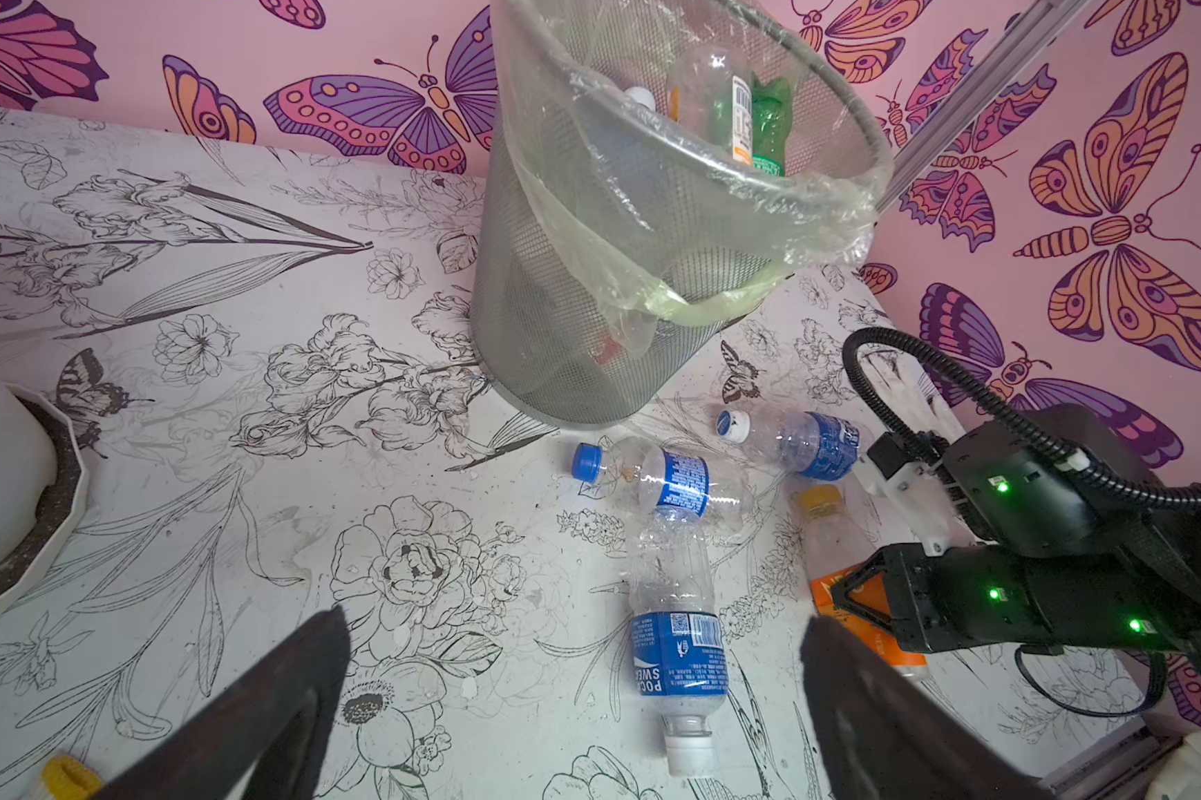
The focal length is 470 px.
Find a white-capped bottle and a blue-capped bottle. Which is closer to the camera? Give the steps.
White-capped bottle: at (678, 657), depth ≈ 32.0 cm
Blue-capped bottle: at (812, 444), depth ≈ 47.4 cm
Comparison: 32.0 < 47.4
Closer to the camera: white-capped bottle
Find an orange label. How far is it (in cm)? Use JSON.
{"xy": [868, 594], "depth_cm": 39.2}
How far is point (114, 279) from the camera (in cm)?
38.9
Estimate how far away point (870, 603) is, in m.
0.391
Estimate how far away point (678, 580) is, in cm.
40.2
